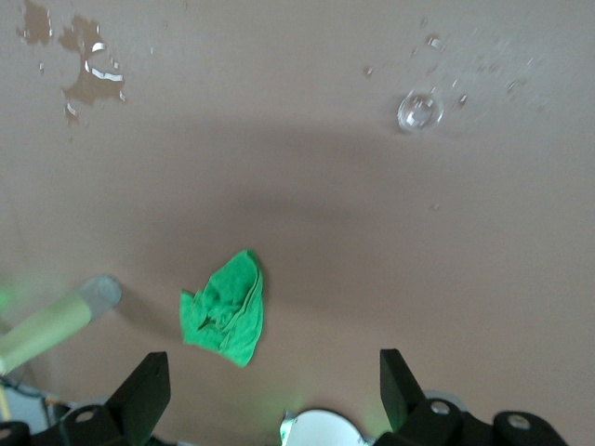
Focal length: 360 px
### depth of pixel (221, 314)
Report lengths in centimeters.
64.9 centimeters.

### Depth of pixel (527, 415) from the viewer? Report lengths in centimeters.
9.8 centimeters.

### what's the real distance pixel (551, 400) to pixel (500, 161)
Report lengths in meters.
0.392 meters.

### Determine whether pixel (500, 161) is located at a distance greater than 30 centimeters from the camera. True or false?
True.

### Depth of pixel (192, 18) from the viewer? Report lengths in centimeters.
53.0 centimeters.

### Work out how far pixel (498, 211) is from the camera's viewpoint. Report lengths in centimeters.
49.3 centimeters.

